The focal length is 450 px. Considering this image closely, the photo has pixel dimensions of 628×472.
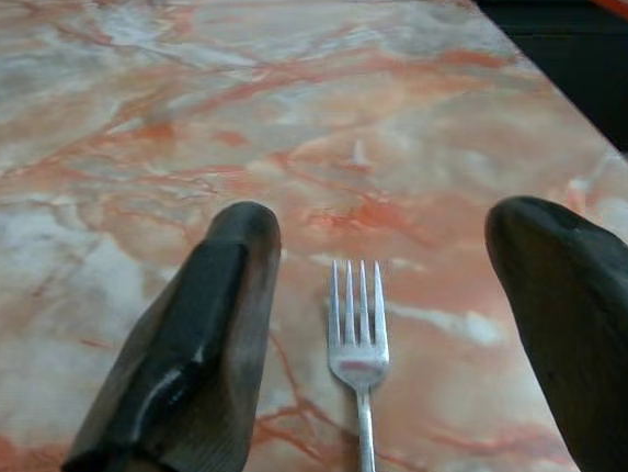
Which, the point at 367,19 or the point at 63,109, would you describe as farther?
the point at 367,19

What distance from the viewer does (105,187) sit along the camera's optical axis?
9.85 inches

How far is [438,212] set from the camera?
0.750ft

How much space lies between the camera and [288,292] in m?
0.188

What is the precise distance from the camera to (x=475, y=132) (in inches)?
11.49

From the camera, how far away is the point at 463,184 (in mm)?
247

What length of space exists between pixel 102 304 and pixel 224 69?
0.855 ft

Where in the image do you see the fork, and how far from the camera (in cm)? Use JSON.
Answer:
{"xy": [357, 346], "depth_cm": 16.8}

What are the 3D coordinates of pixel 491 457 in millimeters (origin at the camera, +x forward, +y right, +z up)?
(138, 55, -68)

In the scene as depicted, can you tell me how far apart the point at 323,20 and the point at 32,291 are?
0.418 m

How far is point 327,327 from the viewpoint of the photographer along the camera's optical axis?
174 mm

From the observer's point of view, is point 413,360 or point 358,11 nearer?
point 413,360

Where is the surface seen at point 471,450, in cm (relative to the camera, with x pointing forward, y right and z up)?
(13.9, 4.9, -6.7)

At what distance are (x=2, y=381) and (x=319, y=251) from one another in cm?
13.0

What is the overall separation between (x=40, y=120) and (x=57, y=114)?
0.012 metres

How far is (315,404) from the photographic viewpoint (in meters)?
0.152

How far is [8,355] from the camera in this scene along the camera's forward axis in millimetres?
170

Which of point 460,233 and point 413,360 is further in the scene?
point 460,233
